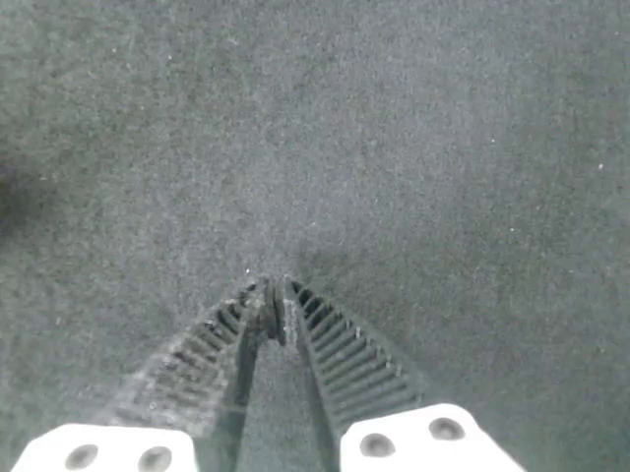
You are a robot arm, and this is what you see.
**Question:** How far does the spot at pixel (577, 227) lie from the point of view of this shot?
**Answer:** 142 mm.

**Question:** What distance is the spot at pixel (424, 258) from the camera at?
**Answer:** 140 mm.

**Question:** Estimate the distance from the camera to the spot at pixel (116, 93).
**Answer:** 139 mm.

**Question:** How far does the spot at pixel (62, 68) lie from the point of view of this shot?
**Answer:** 139 mm.

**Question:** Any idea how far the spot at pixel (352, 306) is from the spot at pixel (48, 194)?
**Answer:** 100 mm.

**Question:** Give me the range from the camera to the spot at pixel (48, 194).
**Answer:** 138 mm.

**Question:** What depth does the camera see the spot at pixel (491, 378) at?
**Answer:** 140 mm.

